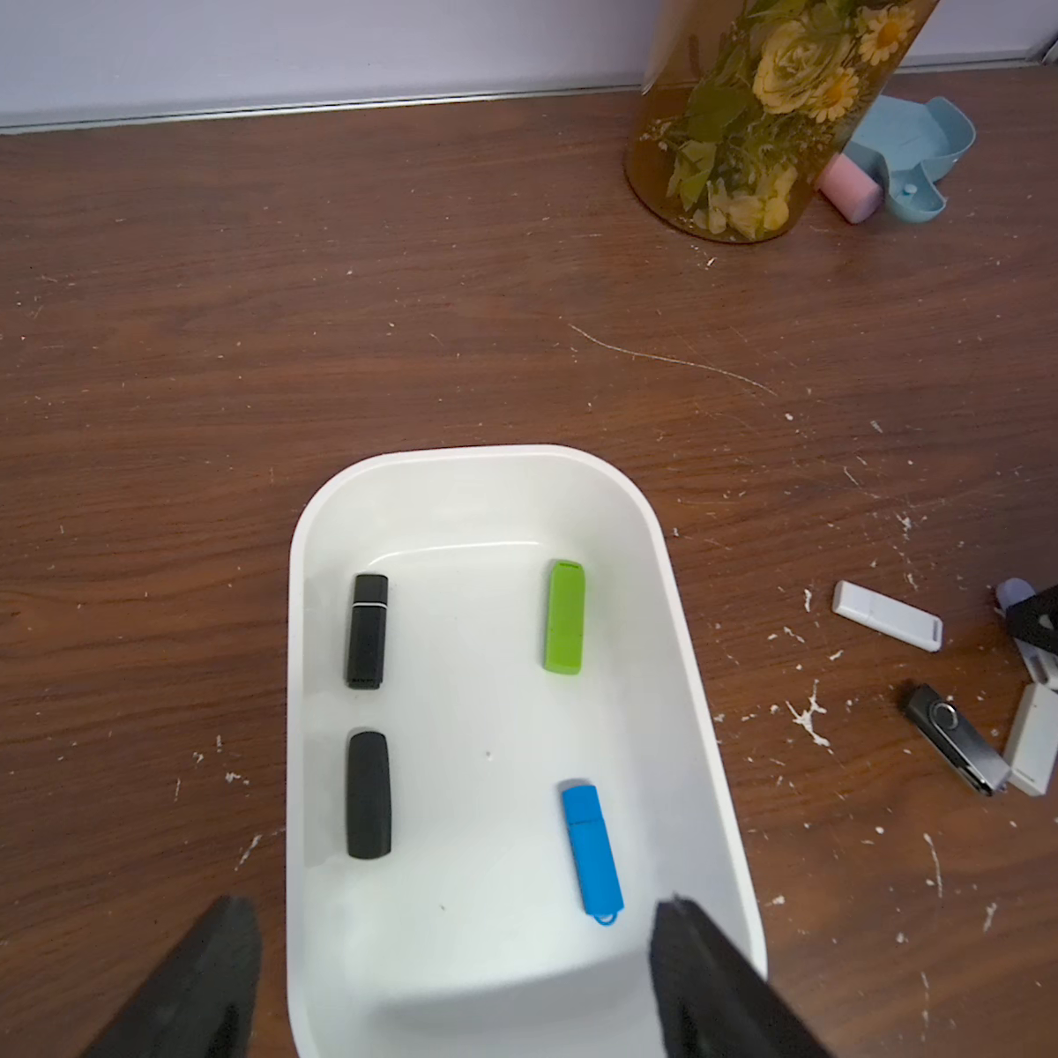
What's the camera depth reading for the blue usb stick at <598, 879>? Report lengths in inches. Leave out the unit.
10.4
